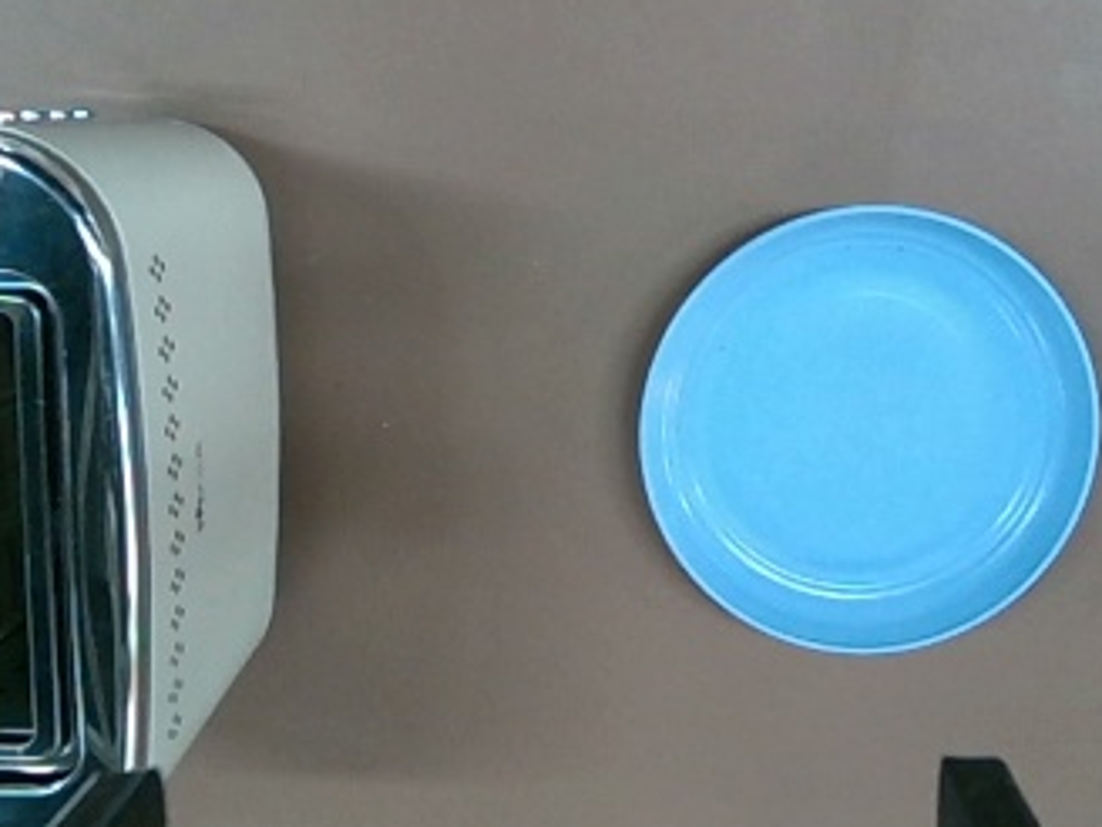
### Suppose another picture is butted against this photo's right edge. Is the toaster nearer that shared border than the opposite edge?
no

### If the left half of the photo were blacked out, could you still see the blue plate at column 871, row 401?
yes

